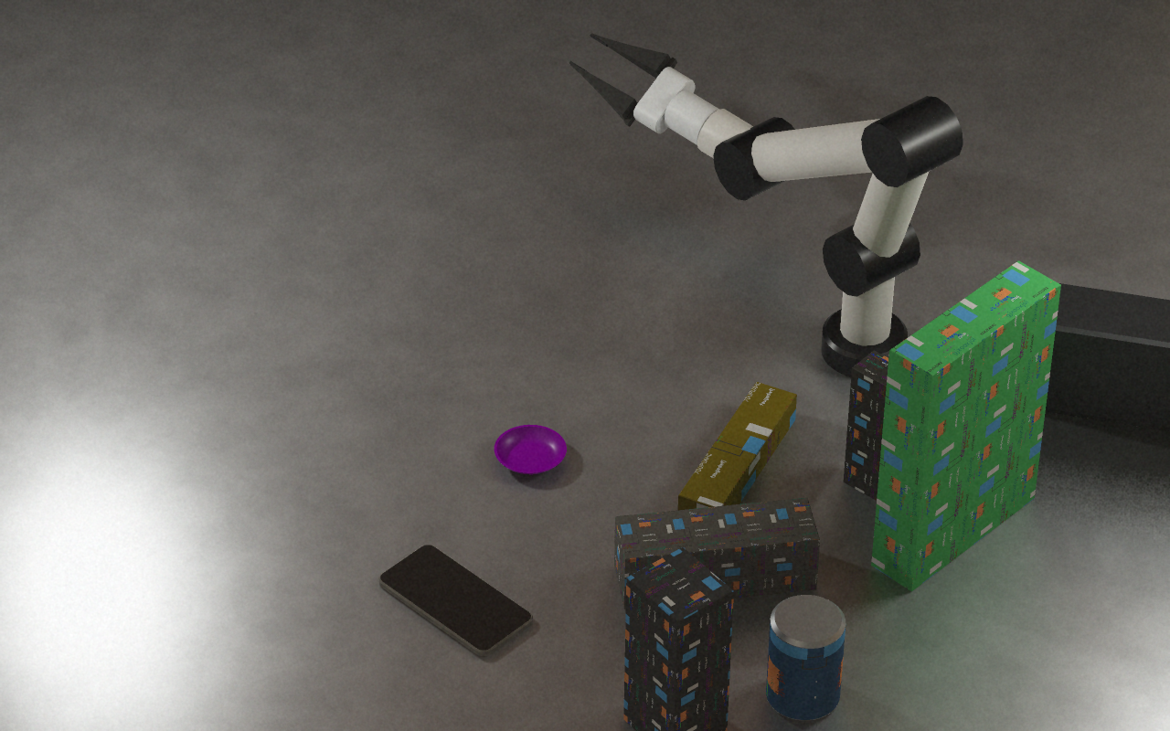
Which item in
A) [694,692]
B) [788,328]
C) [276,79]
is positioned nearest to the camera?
[694,692]

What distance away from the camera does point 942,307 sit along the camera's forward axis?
3873 mm

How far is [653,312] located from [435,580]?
50.4cm

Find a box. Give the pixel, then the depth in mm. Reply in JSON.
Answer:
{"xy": [728, 545], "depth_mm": 3468}

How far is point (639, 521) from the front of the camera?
11.464ft

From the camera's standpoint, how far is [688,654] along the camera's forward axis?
3248mm

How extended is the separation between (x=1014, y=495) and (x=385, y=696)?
706mm

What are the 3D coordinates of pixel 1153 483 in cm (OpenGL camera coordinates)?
(60.9, -12.7, -364.9)

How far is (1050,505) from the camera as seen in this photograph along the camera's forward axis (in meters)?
3.622

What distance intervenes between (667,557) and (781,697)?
0.207 m

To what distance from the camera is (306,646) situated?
3455 millimetres

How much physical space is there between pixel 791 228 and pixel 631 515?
1.988 ft

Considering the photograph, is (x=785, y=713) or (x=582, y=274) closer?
(x=785, y=713)

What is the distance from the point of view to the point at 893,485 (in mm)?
3457

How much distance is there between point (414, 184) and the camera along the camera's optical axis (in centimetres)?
404.2

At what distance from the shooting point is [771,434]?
3.655 metres

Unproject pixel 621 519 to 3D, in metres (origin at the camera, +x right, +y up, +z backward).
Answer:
(0.037, -0.158, -3.496)

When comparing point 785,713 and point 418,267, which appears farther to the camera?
point 418,267
